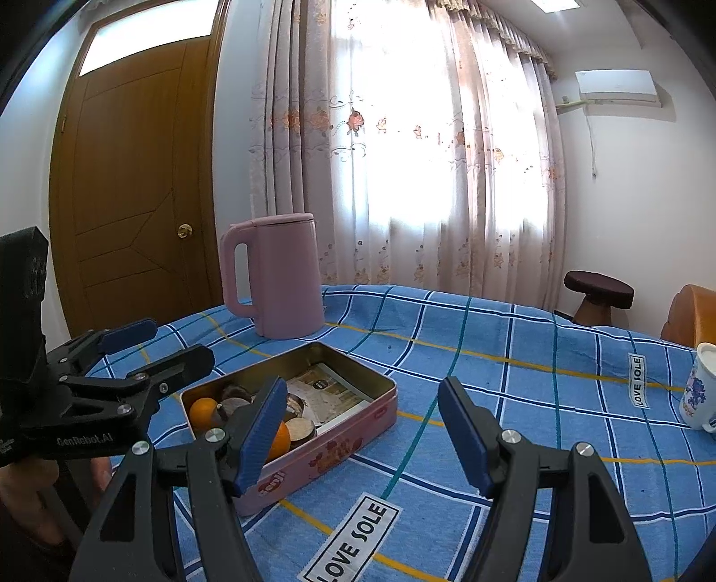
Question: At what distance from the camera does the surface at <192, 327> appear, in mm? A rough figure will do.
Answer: About 462 mm.

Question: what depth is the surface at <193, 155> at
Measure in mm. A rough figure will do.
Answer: Somewhere near 837 mm.

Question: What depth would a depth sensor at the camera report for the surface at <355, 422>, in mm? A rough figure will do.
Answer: Estimated at 232 mm.

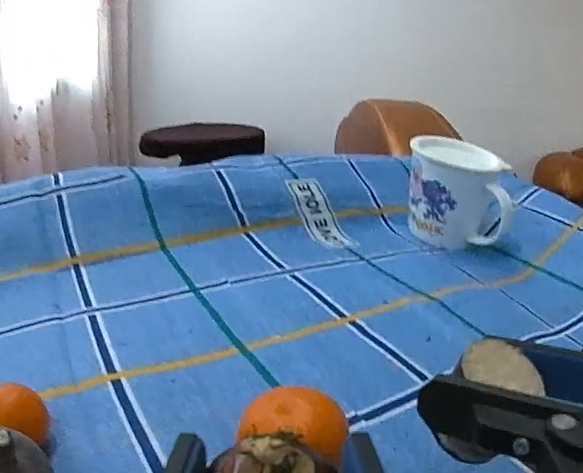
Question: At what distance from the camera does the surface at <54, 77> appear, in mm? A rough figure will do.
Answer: About 1700 mm.

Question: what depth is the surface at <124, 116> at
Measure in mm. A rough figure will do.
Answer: Somewhere near 2276 mm.

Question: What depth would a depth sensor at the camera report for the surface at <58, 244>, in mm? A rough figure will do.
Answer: Estimated at 349 mm.

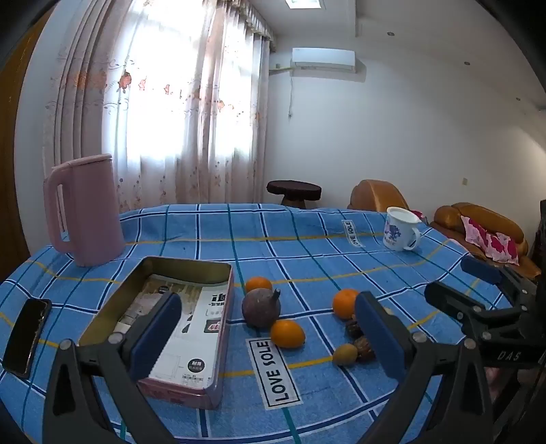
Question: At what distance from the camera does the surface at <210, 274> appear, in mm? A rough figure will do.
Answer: About 310 mm.

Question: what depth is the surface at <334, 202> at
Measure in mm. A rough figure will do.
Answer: Somewhere near 2548 mm.

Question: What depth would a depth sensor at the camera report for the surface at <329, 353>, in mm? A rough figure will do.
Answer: Estimated at 211 mm.

